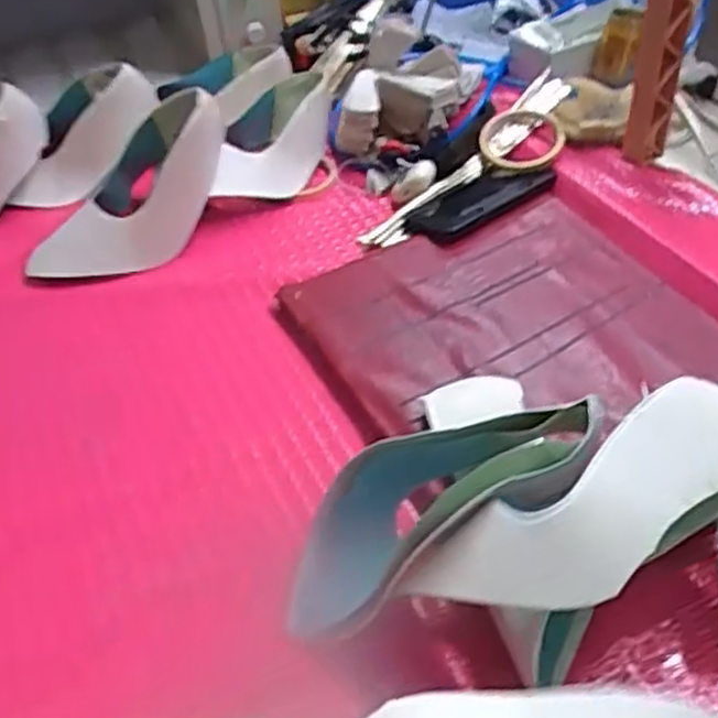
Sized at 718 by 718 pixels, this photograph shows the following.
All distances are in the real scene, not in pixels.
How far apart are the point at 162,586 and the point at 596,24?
0.86 meters

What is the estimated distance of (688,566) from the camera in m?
0.58

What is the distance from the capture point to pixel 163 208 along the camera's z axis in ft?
2.87

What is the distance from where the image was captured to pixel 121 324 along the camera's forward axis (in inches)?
33.94

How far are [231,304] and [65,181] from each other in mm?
264

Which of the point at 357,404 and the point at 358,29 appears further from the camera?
the point at 358,29

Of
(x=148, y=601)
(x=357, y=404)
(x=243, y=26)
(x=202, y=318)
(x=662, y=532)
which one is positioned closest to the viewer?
(x=662, y=532)

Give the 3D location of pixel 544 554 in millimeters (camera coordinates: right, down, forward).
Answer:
(107, 113, 487)

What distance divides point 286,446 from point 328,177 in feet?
1.41

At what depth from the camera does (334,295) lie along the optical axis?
790 mm

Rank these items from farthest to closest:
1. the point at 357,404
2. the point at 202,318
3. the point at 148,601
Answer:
the point at 202,318 → the point at 357,404 → the point at 148,601

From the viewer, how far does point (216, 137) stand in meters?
0.85

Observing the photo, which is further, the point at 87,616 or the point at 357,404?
the point at 357,404

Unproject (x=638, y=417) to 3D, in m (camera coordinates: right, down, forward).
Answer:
(0.179, 0.038, 0.534)

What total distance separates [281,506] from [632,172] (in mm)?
511

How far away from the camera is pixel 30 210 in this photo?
97.8 cm

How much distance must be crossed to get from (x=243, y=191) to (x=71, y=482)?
0.40 meters

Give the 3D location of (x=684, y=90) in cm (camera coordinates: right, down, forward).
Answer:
(39.0, -32.2, 98.4)

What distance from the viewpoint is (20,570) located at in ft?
2.15

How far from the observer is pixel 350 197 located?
95.1 centimetres

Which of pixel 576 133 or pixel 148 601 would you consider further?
pixel 576 133

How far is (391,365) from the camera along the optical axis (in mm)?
709

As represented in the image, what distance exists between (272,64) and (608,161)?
0.43 meters
